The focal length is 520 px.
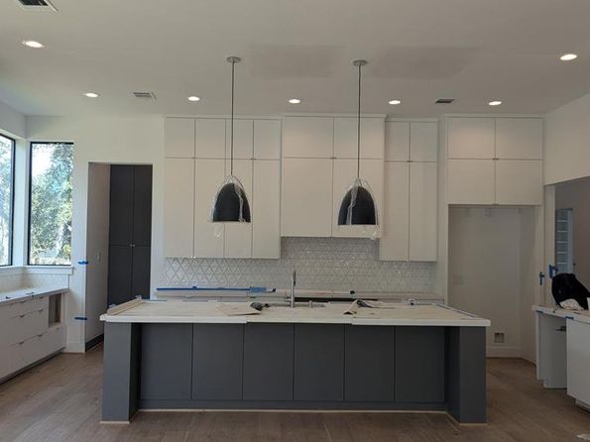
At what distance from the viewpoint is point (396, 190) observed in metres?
6.60

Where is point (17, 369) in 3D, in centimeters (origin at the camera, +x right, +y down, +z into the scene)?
(-292, 156, 533)

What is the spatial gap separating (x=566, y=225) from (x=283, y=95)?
4487 mm

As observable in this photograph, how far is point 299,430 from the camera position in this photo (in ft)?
12.7

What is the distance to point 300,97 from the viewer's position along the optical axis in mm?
5724

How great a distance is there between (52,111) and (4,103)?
1.74ft

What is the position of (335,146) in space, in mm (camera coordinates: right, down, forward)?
(503, -927, 6450)

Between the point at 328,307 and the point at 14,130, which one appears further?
the point at 14,130

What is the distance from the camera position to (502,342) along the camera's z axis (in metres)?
6.78

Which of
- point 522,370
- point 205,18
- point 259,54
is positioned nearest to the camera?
point 205,18

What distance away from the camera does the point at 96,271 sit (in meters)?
7.05

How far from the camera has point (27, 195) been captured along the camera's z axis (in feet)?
21.7

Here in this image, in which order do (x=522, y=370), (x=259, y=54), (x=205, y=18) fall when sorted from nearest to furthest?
(x=205, y=18), (x=259, y=54), (x=522, y=370)

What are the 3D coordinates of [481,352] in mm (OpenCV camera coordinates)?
(1488, 1051, 4120)

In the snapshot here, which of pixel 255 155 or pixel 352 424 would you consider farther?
pixel 255 155

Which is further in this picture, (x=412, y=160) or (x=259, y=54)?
(x=412, y=160)

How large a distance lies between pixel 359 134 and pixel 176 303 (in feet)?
10.0

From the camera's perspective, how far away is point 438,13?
12.0 feet

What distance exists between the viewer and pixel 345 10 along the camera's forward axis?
3.59 m

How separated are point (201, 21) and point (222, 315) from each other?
86.9 inches

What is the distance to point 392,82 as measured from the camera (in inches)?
204

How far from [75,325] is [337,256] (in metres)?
3.52

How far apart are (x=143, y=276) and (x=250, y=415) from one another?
13.5 feet
